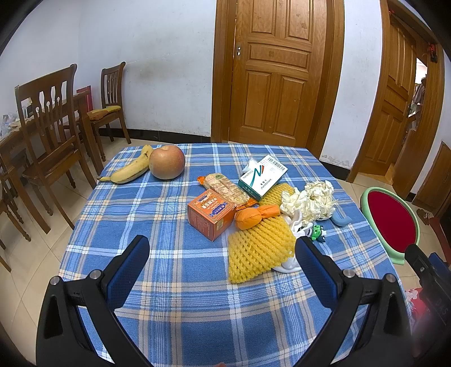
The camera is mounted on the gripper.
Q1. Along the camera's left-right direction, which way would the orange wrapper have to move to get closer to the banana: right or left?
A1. Left

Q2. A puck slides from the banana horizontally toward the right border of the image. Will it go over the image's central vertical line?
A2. Yes

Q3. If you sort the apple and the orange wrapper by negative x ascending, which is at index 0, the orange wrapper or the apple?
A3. The orange wrapper

